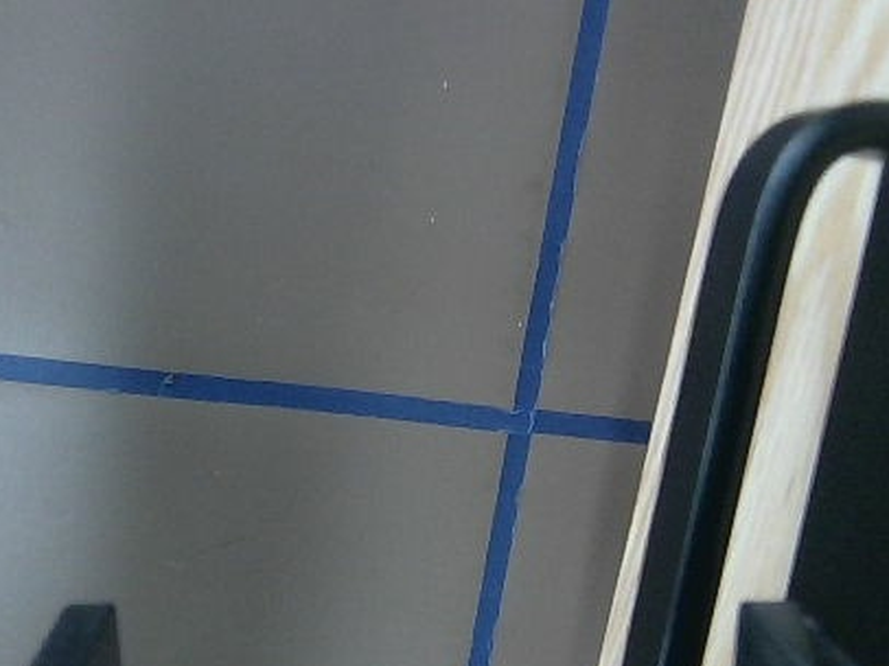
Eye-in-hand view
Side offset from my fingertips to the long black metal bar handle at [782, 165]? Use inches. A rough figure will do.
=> 2 to the right
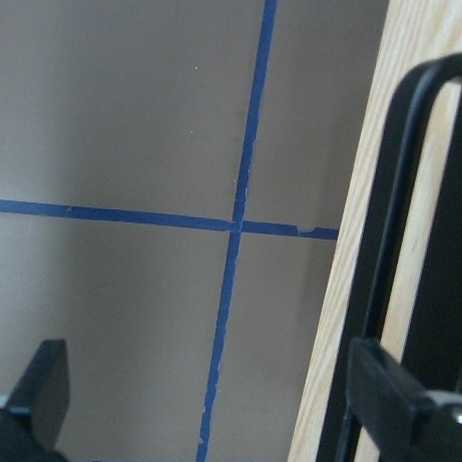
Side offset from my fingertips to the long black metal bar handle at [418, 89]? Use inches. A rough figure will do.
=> 2 to the right
